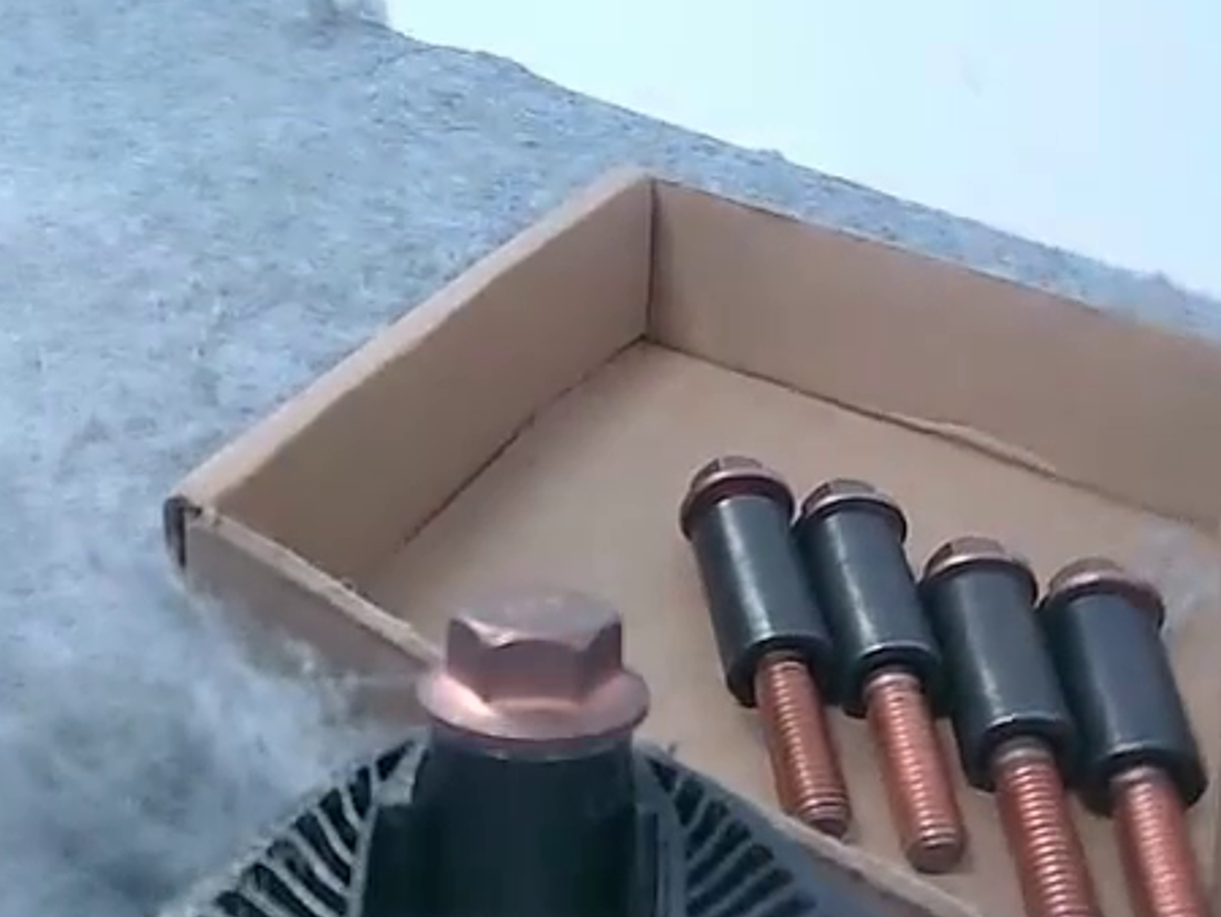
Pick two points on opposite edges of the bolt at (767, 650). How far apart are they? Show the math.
Real span: about 1.8 cm
Edges: (723, 662), (828, 635)
Span in pixels = sqrt((828 - 723)^2 + (662 - 635)^2) = 108 px
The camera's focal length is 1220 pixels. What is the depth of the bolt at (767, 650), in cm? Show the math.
Depth = focal length * real span / span in pixels = 1220 * 1.8 / 108 = 20.3 cm
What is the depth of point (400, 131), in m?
0.389
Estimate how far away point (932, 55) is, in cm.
37.6
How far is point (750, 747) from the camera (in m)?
0.196
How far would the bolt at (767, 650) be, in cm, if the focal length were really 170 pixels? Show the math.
Depth = focal length * real span / span in pixels = 170 * 1.8 / 108 = 2.8 cm
